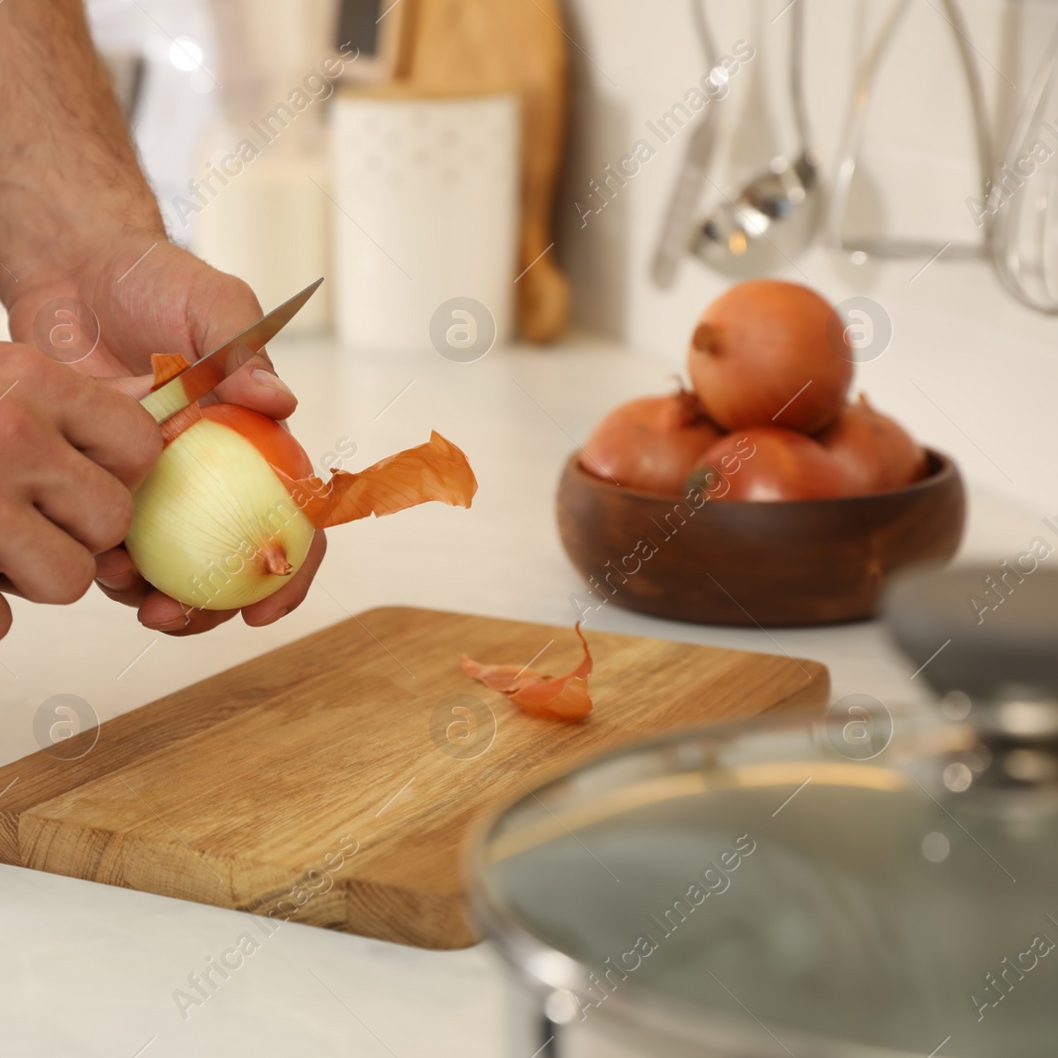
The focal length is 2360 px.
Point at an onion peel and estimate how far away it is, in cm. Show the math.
Pixel: (388, 484)
Edges: (296, 502), (471, 468)
Span in pixels = √((471 − 296)² + (502 − 468)²) = 178 px
Physical span ≈ 6.4 cm
Distance = focal length × physical span / span in pixels = 2360 × 6.4 / 178 = 84.9 cm
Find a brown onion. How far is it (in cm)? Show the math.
Pixel: (776, 468)
Edges: (700, 460), (859, 479)
Span in pixels = √((859 − 700)² + (479 − 460)²) = 160 px
Physical span ≈ 6.4 cm
Distance = focal length × physical span / span in pixels = 2360 × 6.4 / 160 = 94.4 cm
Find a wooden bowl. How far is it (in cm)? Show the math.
Pixel: (754, 547)
Edges: (570, 554), (963, 534)
Span in pixels = √((963 − 570)² + (554 − 534)²) = 394 px
Physical span ≈ 15.8 cm
Distance = focal length × physical span / span in pixels = 2360 × 15.8 / 394 = 94.6 cm
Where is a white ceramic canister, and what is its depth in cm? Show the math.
Pixel: (420, 214)
Edges: (414, 348), (430, 94)
Span in pixels = √((430 − 414)² + (348 − 94)²) = 255 px
Physical span ≈ 16.5 cm
Distance = focal length × physical span / span in pixels = 2360 × 16.5 / 255 = 152.7 cm
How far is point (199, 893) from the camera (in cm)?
75.3
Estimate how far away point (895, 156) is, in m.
1.183
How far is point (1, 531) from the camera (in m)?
0.784
